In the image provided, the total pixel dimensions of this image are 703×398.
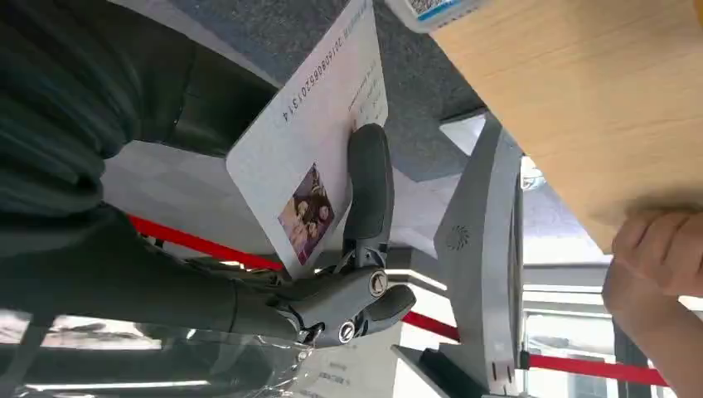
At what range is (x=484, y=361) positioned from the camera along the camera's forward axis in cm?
105.7

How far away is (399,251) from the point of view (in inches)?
133.77

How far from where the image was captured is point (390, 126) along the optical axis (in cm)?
163.9

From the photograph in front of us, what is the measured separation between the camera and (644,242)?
1.115 ft

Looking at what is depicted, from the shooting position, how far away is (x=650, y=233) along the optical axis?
0.336 metres
